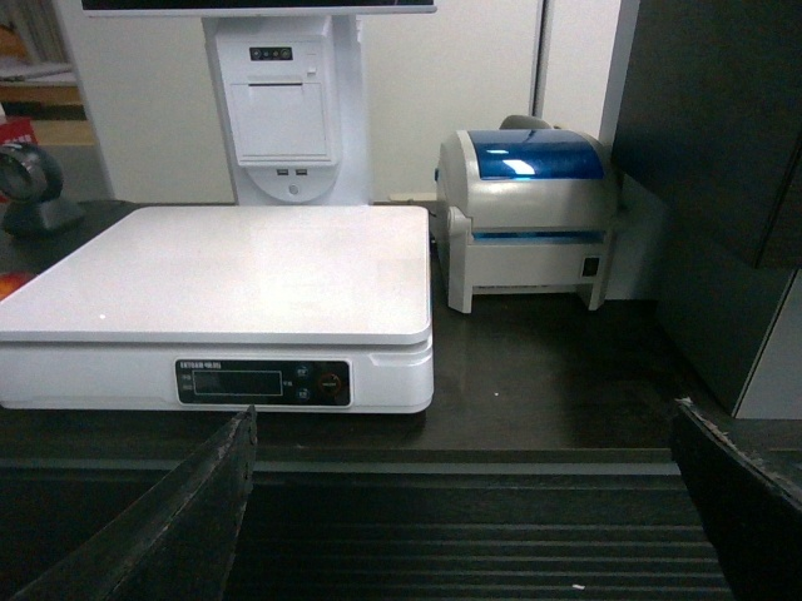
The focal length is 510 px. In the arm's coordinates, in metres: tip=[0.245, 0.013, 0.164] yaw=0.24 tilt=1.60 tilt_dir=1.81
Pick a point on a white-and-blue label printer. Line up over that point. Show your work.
White-and-blue label printer: pixel (533, 213)
Spot straight below the gripper: below the picture
Gap right in the picture ≈ 0.108 m
Gap up in the picture ≈ 0.418 m
Picture right, in the arm's axes = (cos(yaw), sin(yaw)) = (cos(0.24), sin(0.24)) = (0.971, 0.238)
Picture up, in the arm's axes = (-sin(yaw), cos(yaw)) = (-0.238, 0.971)
Move = gap right × picture right + gap up × picture up = 0.108 × (0.971, 0.238) + 0.418 × (-0.238, 0.971) = (0.005, 0.432) m
New position = tip + move = (0.245, 0.013) + (0.005, 0.432) = (0.250, 0.445) m
Distance to move = √(0.005² + 0.432²) = 0.432 m
Lined up already (within 0.02 m)? 0.432 ≥ 0.02, so no
